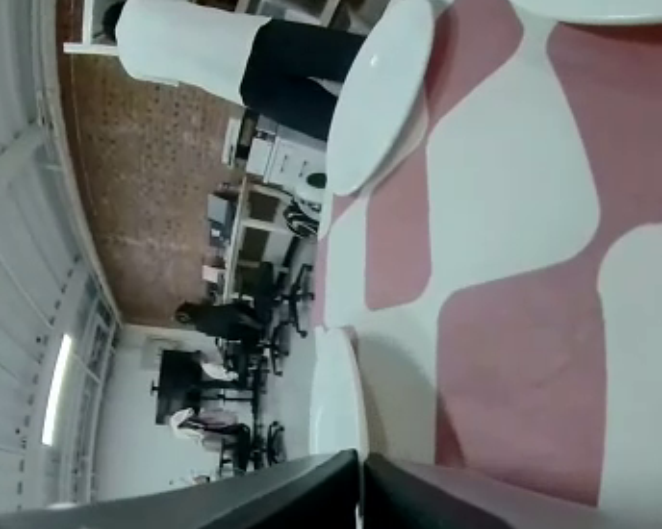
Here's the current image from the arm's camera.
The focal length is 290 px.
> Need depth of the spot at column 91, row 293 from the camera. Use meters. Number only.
3.63
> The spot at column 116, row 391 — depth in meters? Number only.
3.89
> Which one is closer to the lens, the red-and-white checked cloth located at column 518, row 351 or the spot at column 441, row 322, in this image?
red-and-white checked cloth located at column 518, row 351
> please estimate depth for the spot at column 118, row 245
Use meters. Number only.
3.19
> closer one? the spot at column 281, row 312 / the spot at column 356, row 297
spot at column 356, row 297
